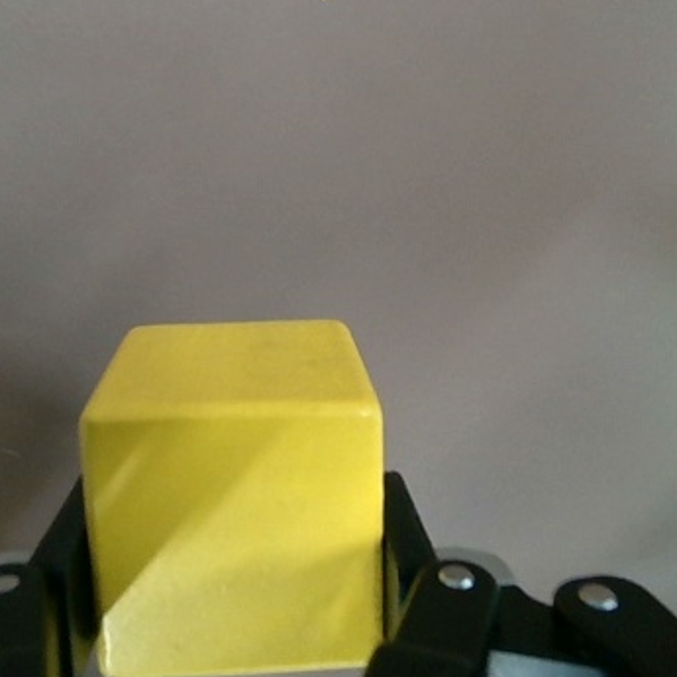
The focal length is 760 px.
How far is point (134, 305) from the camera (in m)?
0.423
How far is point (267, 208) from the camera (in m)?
0.421
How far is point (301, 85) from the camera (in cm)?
39.7
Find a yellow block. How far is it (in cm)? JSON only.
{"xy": [234, 497], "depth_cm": 12.9}
